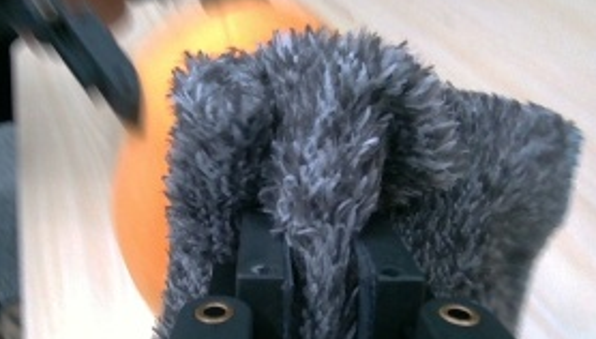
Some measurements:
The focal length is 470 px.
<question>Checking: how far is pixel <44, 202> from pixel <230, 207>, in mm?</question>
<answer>approx. 256 mm</answer>
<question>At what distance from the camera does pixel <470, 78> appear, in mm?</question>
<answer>approx. 333 mm</answer>
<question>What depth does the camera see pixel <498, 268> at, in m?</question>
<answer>approx. 0.101 m</answer>
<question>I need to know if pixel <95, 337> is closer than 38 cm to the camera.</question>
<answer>yes</answer>
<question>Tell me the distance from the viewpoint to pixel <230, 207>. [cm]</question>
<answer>approx. 8.6 cm</answer>
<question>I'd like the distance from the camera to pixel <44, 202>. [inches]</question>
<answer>approx. 11.4 in</answer>
